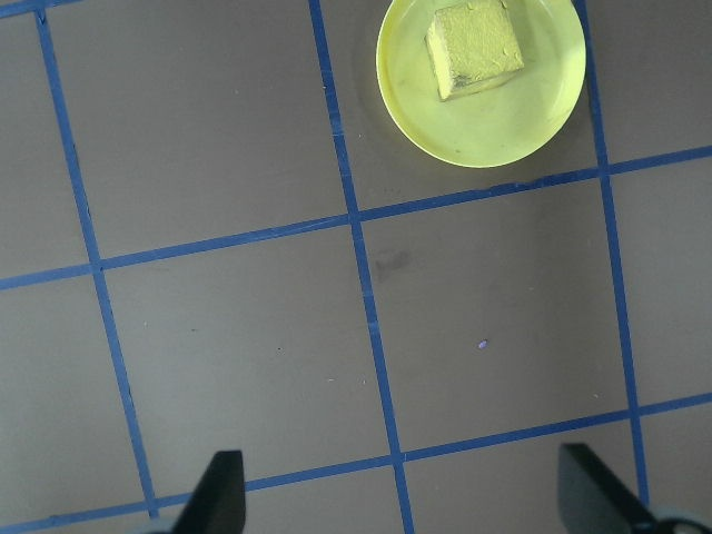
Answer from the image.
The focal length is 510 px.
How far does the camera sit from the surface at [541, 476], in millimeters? 514 mm
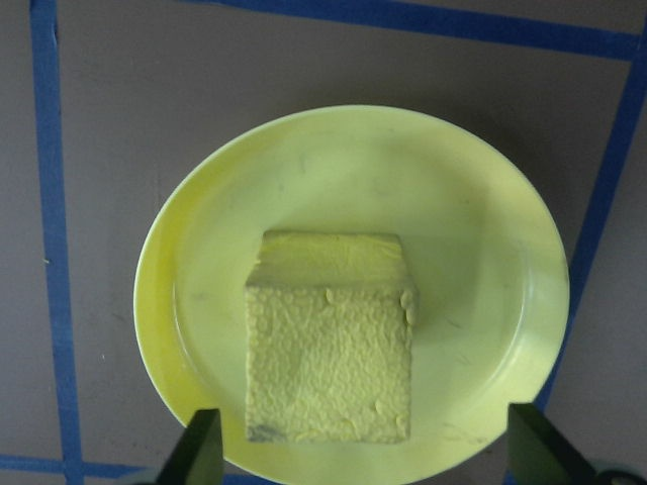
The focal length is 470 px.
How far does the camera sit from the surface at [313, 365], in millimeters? 157 mm
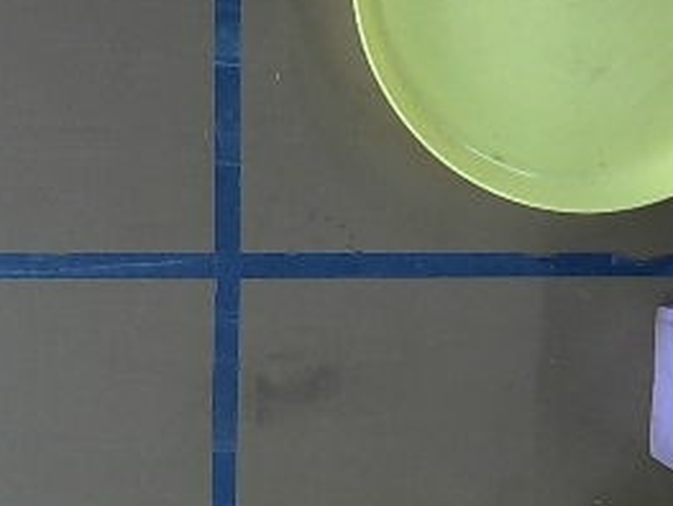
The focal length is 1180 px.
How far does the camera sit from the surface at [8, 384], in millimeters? 454 mm
